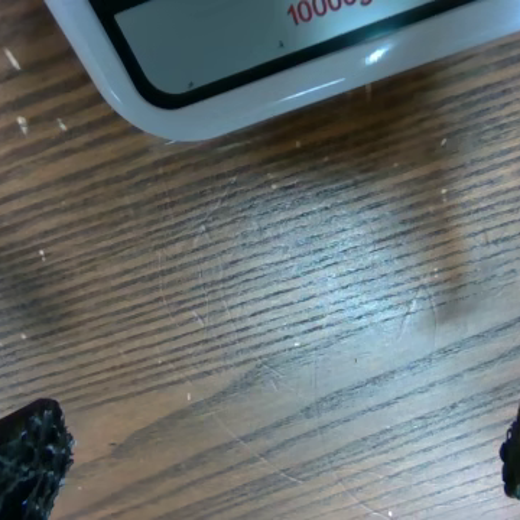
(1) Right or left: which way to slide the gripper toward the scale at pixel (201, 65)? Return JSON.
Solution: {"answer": "left"}
